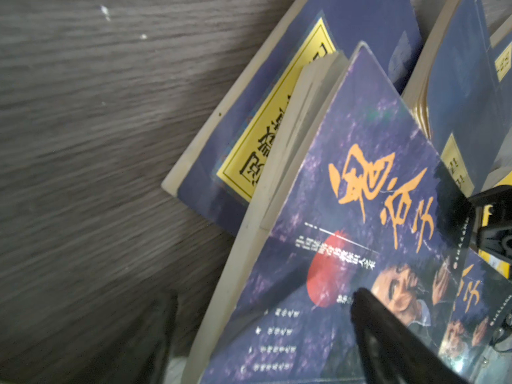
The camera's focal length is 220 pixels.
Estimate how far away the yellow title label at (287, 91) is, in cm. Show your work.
Actual size ≈ 9.1 cm
Edges: (232, 189), (325, 25)
Size in pixels = sqrt((325 - 232)^2 + (189 - 25)^2) = 189 px
Depth = focal length * actual size / size in pixels = 220 * 9.1 / 189 = 10.6 cm
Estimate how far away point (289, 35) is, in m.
0.10
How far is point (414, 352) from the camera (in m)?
0.06
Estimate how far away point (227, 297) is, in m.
0.09
